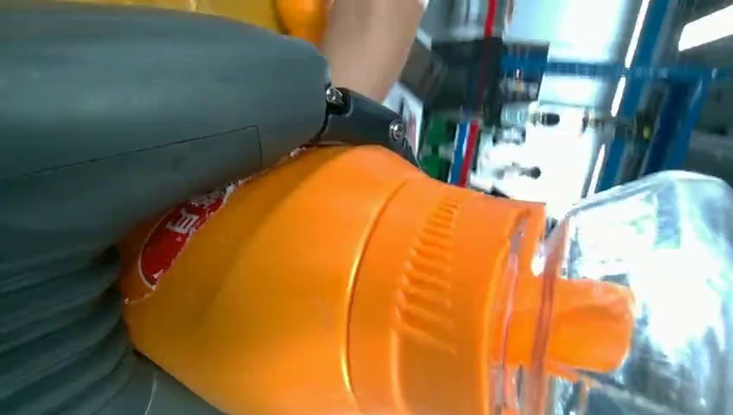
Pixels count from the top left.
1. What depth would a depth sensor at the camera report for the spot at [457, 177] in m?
Seen from the camera, the spot at [457, 177] lies at a depth of 2.73 m.
